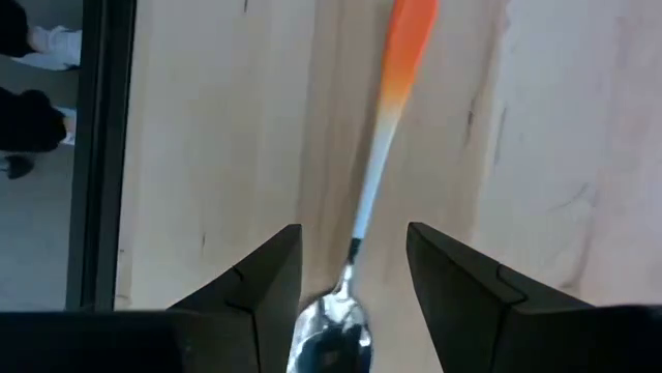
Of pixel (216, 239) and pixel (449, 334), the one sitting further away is pixel (216, 239).
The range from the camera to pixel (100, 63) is 0.130 m.
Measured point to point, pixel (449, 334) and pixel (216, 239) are 0.091 m apart.
